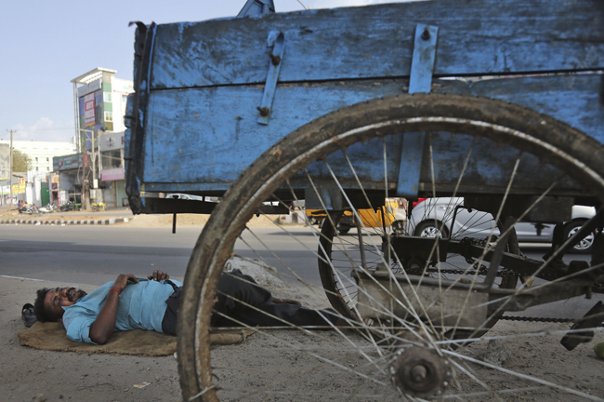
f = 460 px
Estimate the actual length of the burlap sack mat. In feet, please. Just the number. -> 3.4
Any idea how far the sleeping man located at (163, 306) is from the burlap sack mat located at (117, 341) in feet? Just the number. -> 0.8
